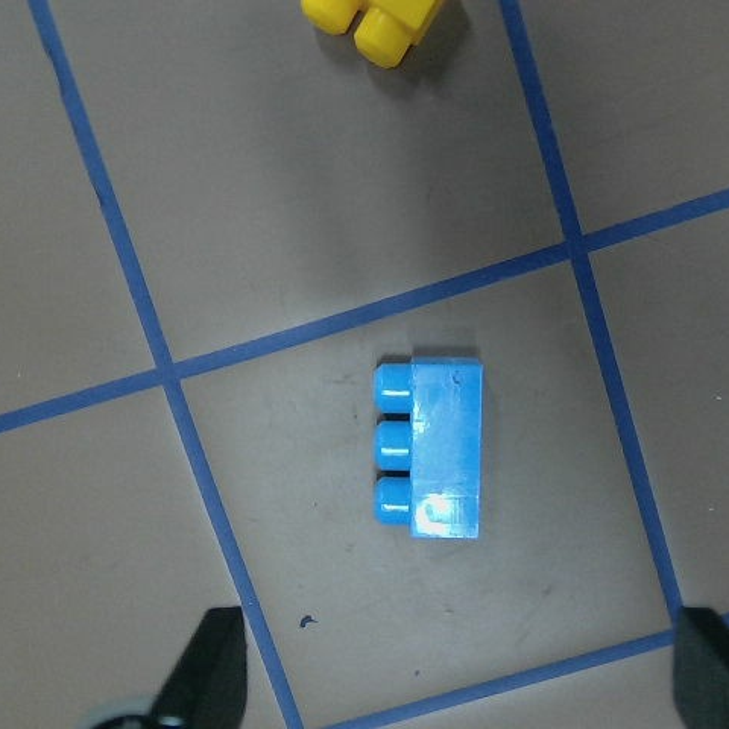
Prompt: From the tips of the fingers, how far forward along the approach axis is the blue block? Use inches.
Response: 8.4

